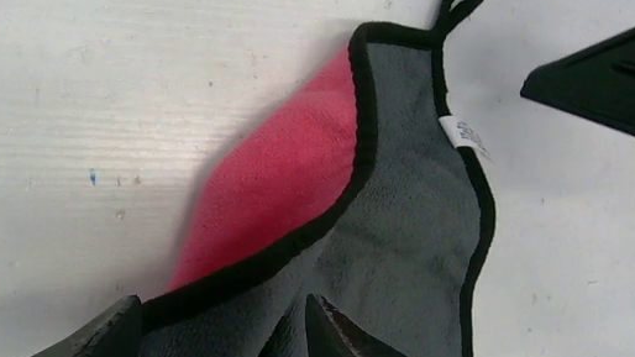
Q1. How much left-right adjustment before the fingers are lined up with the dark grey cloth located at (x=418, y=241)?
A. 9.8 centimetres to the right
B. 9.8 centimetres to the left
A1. A. 9.8 centimetres to the right

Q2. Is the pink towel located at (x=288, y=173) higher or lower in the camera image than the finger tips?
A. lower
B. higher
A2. B. higher

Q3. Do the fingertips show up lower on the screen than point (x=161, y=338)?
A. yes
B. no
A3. B. no

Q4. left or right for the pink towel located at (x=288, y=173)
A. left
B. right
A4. B. right

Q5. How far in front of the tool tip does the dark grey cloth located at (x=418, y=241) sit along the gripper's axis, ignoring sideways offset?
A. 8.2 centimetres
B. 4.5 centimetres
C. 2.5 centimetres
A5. A. 8.2 centimetres

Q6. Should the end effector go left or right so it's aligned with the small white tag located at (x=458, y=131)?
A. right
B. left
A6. A. right

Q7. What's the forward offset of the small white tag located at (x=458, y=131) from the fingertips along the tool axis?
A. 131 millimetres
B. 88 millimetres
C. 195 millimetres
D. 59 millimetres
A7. A. 131 millimetres

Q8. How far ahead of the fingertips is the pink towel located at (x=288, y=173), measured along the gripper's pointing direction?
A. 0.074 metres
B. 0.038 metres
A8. A. 0.074 metres

